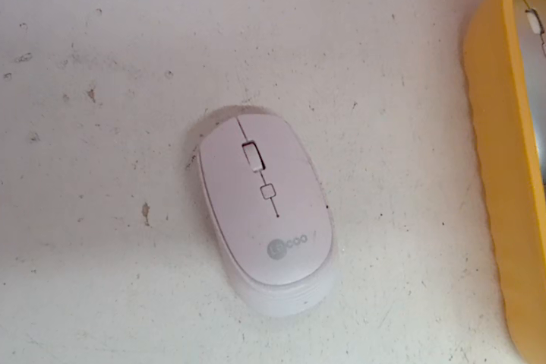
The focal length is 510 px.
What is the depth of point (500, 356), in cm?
30.1
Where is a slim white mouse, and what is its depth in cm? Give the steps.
Pixel: (257, 172)
Edges: (239, 114), (299, 312)
Size in the image = sqrt((299 - 239)^2 + (312 - 114)^2) = 207 px
Actual size: about 9.9 cm
Depth = focal length * actual size / size in the image = 510 * 9.9 / 207 = 24.4 cm
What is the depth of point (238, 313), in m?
0.268
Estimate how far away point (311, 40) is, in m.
0.292
